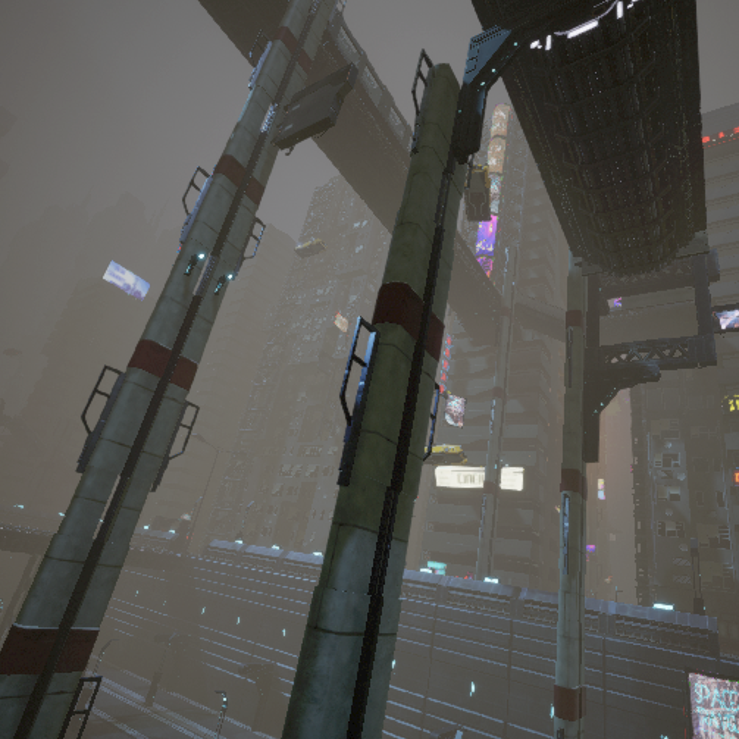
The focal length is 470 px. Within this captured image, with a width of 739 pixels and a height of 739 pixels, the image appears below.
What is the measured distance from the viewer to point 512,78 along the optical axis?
54.6 feet

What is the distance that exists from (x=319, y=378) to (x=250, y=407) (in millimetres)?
12739

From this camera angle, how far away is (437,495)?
2088 inches

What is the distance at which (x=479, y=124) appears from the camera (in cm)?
1304

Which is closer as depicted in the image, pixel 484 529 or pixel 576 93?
pixel 576 93

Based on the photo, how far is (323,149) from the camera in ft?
119

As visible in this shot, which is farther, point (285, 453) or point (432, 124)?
point (285, 453)

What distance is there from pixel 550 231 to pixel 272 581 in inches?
2128

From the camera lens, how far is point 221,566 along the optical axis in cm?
5039

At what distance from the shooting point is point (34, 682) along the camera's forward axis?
44.4ft

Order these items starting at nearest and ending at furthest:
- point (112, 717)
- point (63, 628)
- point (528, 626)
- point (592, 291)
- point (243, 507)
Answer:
point (63, 628) < point (592, 291) < point (528, 626) < point (112, 717) < point (243, 507)

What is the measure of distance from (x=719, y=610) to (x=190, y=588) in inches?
1959

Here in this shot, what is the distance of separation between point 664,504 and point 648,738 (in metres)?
19.0

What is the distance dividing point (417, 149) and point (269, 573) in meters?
43.6

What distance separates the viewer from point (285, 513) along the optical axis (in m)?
69.8

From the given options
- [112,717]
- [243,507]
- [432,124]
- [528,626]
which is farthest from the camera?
[243,507]

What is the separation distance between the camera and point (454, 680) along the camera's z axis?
1276 inches

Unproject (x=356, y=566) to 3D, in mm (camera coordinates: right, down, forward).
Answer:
(-219, 3619, 8621)

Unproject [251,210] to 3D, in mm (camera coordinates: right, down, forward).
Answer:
(-5082, -6962, 21310)

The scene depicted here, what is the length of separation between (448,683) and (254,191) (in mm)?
33819

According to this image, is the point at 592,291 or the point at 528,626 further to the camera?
the point at 528,626

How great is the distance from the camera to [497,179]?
69.1m

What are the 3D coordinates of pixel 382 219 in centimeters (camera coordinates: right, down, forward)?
(128, -1301, 4115)
